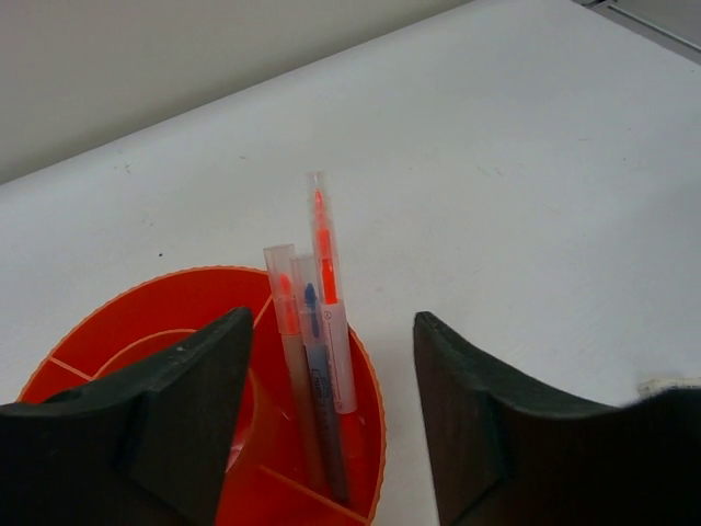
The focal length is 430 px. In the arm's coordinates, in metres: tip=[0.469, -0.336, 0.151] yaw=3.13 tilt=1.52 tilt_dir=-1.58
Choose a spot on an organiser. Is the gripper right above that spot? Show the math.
Organiser: pixel (266, 490)
Spot straight below the gripper: (333, 348)
Offset right in the image ~ -0.025 m
Offset up in the image ~ -0.047 m
Image right, in the arm's axes = (cos(yaw), sin(yaw)) = (cos(3.13), sin(3.13)) = (-1.000, 0.012)
Image up, in the arm's axes = (-sin(yaw), cos(yaw)) = (-0.012, -1.000)
Move = offset right * image right + offset up * image up = -0.025 * (-1.000, 0.012) + (-0.047) * (-0.012, -1.000) = (0.026, 0.047) m
New position = tip + move = (0.469, -0.336) + (0.026, 0.047) = (0.495, -0.289) m
Distance to move = sqrt(0.026**2 + 0.047**2) = 0.054 m
Lined up (within 0.02 m)? 0.054 >= 0.02, so no
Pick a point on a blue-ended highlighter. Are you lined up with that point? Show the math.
Blue-ended highlighter: pixel (305, 284)
Spot straight below the gripper: (333, 348)
Offset right in the image ~ -0.011 m
Offset up in the image ~ 0.025 m
Image right, in the arm's axes = (cos(yaw), sin(yaw)) = (cos(3.13), sin(3.13)) = (-1.000, 0.012)
Image up, in the arm's axes = (-sin(yaw), cos(yaw)) = (-0.012, -1.000)
Move = offset right * image right + offset up * image up = -0.011 * (-1.000, 0.012) + 0.025 * (-0.012, -1.000) = (0.011, -0.025) m
New position = tip + move = (0.469, -0.336) + (0.011, -0.025) = (0.480, -0.361) m
Distance to move = sqrt(0.011**2 + (-0.025)**2) = 0.027 m
Lined up (within 0.02 m)? 0.027 >= 0.02, so no
